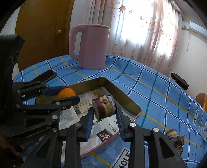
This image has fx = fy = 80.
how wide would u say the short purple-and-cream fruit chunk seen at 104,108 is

roughly 0.033 m

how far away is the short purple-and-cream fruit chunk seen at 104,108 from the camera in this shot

roughly 0.106 m

